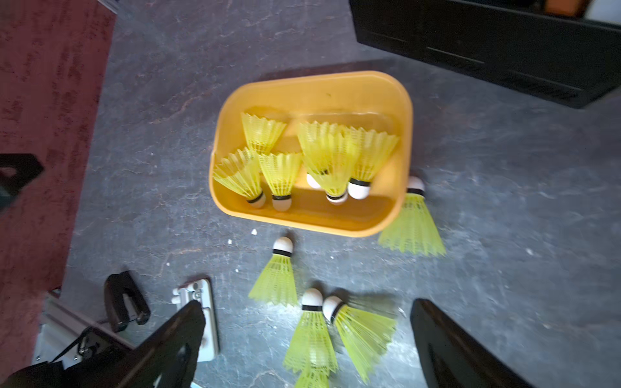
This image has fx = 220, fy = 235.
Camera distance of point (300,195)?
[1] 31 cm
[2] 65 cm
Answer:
1
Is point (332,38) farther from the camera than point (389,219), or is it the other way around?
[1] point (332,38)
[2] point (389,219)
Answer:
1
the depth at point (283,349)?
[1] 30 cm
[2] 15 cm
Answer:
1
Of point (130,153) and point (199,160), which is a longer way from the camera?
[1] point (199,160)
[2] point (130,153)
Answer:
2
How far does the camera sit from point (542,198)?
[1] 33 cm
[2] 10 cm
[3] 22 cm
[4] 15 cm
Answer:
3
